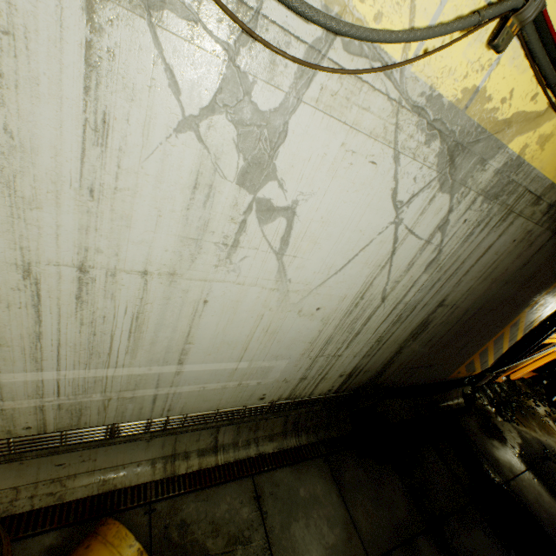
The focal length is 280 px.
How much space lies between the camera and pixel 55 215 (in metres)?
1.81

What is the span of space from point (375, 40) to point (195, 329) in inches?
108

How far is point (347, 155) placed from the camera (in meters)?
2.26

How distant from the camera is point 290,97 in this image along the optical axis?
1855 millimetres

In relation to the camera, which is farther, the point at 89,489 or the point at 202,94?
the point at 89,489

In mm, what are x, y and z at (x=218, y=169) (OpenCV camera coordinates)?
(-425, -772, 1983)

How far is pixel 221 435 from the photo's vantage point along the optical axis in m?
4.55

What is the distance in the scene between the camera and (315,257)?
286cm

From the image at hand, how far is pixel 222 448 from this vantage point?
179 inches

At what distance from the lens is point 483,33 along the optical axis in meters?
2.03

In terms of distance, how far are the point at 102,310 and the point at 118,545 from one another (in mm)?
2404

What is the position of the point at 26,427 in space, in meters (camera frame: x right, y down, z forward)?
(-2.66, 1.59, 2.95)

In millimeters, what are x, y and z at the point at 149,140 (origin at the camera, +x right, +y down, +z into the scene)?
(-798, -858, 1731)

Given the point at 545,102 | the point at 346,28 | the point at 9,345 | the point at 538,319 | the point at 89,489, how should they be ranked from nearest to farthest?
the point at 346,28 < the point at 9,345 < the point at 545,102 < the point at 89,489 < the point at 538,319

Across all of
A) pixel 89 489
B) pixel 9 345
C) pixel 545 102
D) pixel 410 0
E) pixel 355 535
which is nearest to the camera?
pixel 410 0

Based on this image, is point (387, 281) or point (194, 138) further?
point (387, 281)

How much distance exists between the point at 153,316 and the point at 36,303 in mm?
846

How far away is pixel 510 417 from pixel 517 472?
222cm

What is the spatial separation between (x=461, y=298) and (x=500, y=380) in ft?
25.3

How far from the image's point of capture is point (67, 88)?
146cm

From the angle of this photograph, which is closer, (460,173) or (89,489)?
(460,173)

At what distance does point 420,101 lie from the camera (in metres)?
2.19

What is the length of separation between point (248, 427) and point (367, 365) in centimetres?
235
